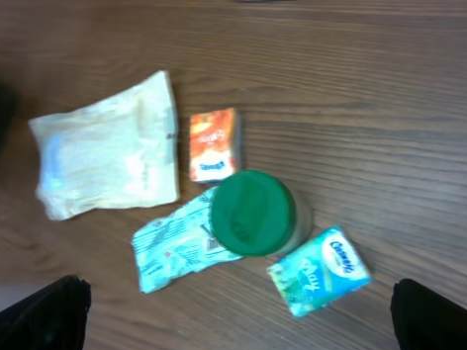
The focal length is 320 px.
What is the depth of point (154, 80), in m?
0.387
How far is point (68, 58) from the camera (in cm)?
50.4
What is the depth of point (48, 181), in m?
0.405
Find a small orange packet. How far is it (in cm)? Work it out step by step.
Location: (215, 127)
Edges: (215, 111), (215, 180)
Span in the image = 180 - 111 = 69 px
Actual span ≈ 7.6 cm
Depth = focal length × actual span / span in the image = 320 × 7.6 / 69 = 35.2 cm
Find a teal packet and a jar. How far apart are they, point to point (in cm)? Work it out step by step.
Teal packet: at (321, 272), depth ≈ 26.8 cm
Jar: at (259, 213), depth ≈ 24.0 cm
Difference in the image plane ≈ 7.5 cm
Depth difference = 26.8 - 24.0 = 2.8 cm
Straight-line distance = √(difference in the image plane² + depth difference²) = √(7.5² + 2.8²) = 8.0 cm
